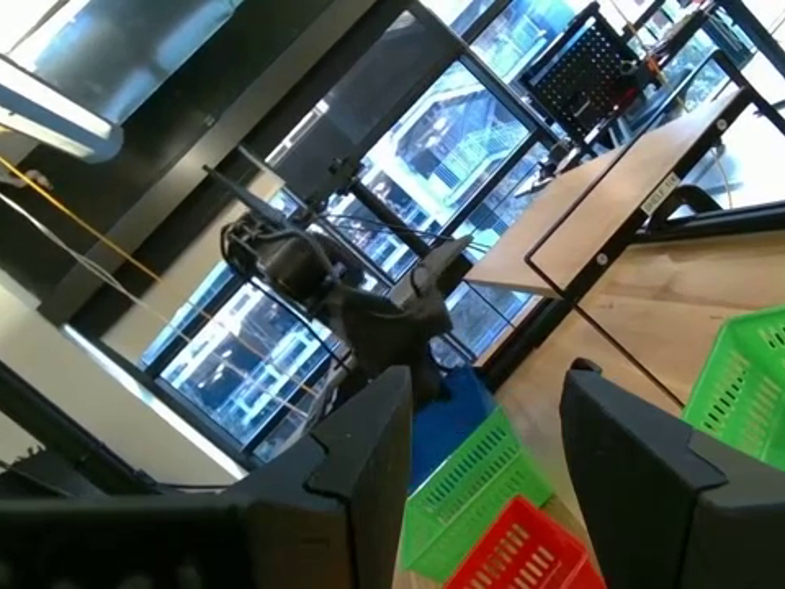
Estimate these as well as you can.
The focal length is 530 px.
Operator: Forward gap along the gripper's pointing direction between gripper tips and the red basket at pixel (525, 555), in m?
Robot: 0.206
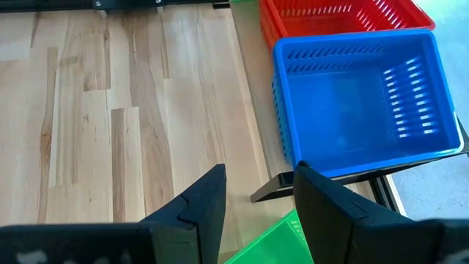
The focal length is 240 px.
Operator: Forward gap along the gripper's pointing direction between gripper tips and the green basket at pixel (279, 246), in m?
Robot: 0.175
